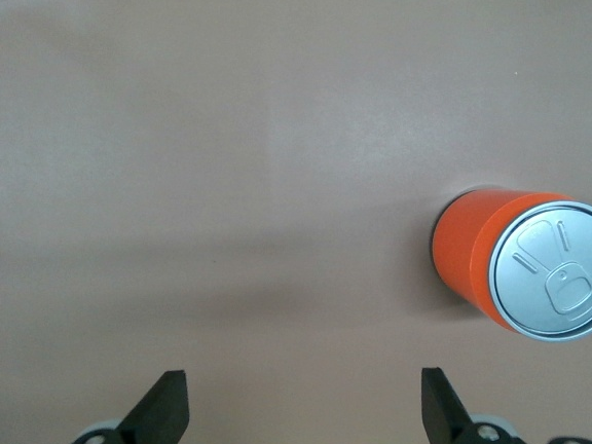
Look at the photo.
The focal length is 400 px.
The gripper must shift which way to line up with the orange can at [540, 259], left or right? Going by the photo, right.
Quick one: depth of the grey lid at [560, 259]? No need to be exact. Close to 18 inches.
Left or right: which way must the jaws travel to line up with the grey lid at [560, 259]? I'd say right.
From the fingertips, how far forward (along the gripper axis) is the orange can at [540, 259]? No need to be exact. About 12 inches along the axis.
